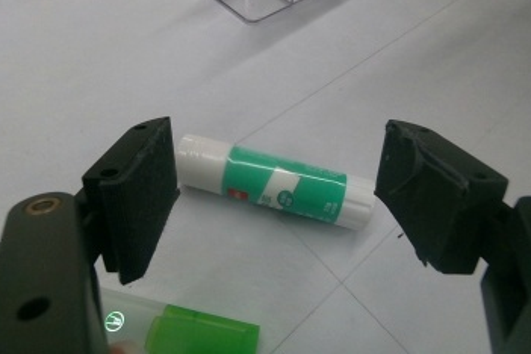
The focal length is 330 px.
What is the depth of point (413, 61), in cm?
23.4
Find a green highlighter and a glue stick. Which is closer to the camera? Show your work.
Green highlighter: pixel (176, 330), depth ≈ 12.5 cm
Glue stick: pixel (312, 191), depth ≈ 15.0 cm
Depths: 12.5 < 15.0
Closer: green highlighter
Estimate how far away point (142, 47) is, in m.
0.231
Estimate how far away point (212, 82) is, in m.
0.215
